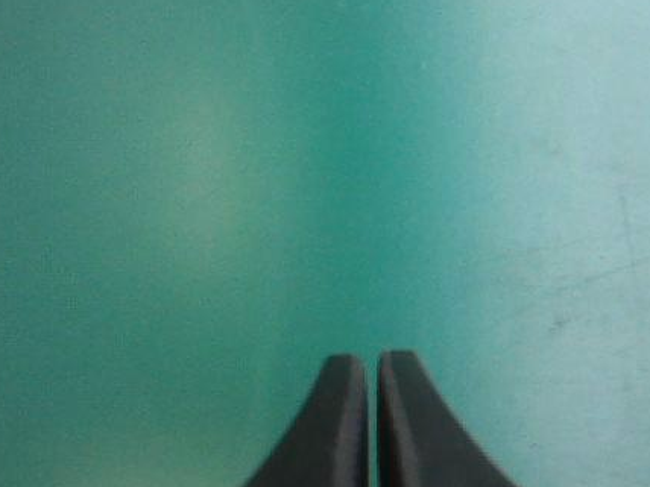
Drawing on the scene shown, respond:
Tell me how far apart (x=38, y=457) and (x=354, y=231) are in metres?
0.161

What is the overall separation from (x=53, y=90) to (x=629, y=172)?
290 mm

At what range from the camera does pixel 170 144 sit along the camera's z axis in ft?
1.219

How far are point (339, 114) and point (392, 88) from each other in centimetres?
2.9

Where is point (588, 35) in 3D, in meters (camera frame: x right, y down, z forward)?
(0.124, -0.098, 0.345)

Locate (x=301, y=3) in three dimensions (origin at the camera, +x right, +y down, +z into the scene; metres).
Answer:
(-0.012, -0.126, 0.389)

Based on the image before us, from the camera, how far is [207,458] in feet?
1.009

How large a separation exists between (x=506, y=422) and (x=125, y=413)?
6.13 inches

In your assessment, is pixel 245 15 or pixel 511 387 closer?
pixel 511 387

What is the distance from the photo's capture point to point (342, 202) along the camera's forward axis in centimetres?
33.8

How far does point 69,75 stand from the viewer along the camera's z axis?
0.403 meters

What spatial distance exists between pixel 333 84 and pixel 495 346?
15.1 centimetres

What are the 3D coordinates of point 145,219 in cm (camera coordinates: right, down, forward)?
(-8.4, -1.2, 35.8)

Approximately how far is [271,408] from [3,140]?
0.205 m

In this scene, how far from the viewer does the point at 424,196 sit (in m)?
0.331

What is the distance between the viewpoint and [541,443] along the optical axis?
28.3 centimetres

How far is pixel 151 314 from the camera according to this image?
13.27 inches

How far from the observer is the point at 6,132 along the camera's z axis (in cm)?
39.6

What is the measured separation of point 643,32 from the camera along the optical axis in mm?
340

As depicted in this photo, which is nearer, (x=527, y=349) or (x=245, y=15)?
(x=527, y=349)
